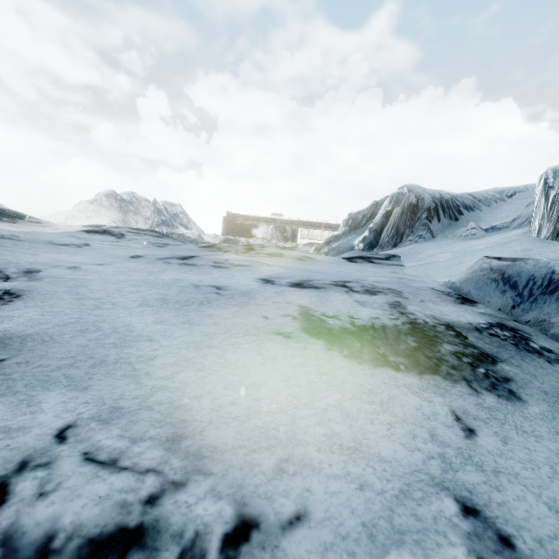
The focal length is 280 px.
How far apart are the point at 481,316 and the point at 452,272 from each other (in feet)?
9.05

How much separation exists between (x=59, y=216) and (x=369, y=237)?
35003mm

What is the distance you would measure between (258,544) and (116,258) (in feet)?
15.6

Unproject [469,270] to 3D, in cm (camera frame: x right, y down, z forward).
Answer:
(236, -11, 348)

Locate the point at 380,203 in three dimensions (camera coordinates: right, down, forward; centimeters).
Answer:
(597, -452, 1653)

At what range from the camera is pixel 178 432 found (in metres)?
0.80

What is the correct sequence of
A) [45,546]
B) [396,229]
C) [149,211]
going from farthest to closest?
[149,211] > [396,229] > [45,546]

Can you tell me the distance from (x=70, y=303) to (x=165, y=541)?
5.82 feet

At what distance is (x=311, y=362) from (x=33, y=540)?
1.00 m

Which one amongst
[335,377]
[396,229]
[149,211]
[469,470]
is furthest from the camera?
[149,211]

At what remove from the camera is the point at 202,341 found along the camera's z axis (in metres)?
1.43

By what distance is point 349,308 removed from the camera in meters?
2.08

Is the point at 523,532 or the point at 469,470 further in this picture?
the point at 469,470

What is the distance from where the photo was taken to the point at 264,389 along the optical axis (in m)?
1.07

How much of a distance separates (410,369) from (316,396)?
590 millimetres

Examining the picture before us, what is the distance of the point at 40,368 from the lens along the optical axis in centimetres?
104

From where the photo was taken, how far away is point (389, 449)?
87 cm

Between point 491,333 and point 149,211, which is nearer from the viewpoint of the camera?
point 491,333

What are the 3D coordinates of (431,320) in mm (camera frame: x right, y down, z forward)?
(1150, 308, 2121)

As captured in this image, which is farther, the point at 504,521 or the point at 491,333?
the point at 491,333

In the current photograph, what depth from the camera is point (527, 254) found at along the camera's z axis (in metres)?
4.98

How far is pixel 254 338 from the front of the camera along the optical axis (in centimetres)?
148

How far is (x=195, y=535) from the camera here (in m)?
0.55
